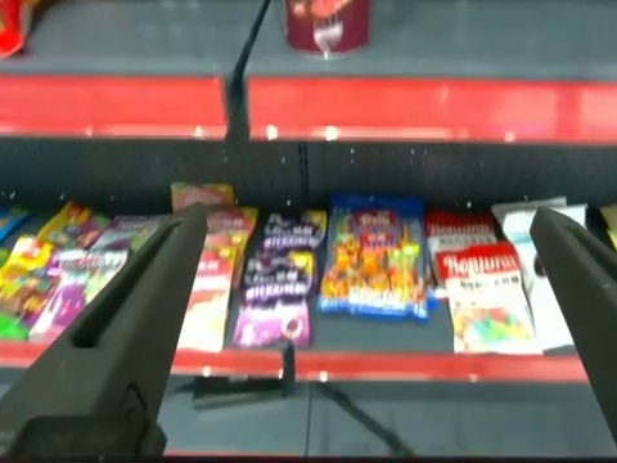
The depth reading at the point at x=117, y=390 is 7.7 cm.
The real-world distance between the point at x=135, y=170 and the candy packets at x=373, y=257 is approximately 42.9 cm.
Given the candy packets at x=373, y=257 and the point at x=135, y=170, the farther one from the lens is the point at x=135, y=170.
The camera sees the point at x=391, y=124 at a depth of 28.5 cm.
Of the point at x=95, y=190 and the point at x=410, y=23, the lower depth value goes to the point at x=410, y=23.
